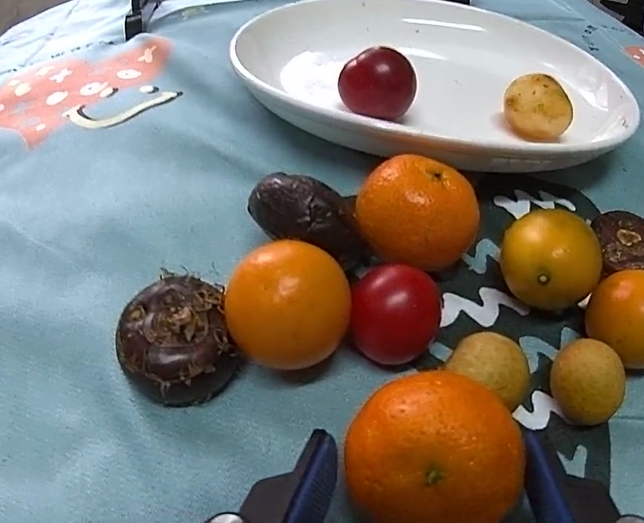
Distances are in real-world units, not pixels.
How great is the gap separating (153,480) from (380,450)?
7.1 centimetres

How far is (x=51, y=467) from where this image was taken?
0.386ft

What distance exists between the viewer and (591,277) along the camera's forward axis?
0.14 meters

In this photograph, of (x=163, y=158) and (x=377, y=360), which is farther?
(x=163, y=158)

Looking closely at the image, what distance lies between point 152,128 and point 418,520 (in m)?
0.24

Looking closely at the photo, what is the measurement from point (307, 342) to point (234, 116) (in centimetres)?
16.7

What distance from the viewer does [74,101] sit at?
0.899 ft

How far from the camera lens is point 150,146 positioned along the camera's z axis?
23.0 cm

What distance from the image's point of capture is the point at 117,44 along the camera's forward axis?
0.36m

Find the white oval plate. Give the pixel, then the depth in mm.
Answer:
(607,95), 253 mm

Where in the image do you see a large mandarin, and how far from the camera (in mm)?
[433, 457], 89 mm

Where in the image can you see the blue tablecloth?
(17, 296)

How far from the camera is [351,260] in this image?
15.4 cm

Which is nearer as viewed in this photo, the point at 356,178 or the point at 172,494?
the point at 172,494

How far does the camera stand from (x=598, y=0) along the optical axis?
1.07 meters

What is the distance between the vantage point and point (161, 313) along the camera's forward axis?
135mm

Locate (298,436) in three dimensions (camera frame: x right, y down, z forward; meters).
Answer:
(-0.008, 0.050, 0.127)

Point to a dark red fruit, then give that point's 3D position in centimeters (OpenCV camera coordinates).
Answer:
(377, 81), at (2.3, -8.8, 21.1)

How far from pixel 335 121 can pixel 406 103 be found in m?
0.06

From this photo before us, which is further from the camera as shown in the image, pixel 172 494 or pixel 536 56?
pixel 536 56

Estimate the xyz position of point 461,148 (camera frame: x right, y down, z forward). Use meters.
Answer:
(0.053, -0.046, 0.173)
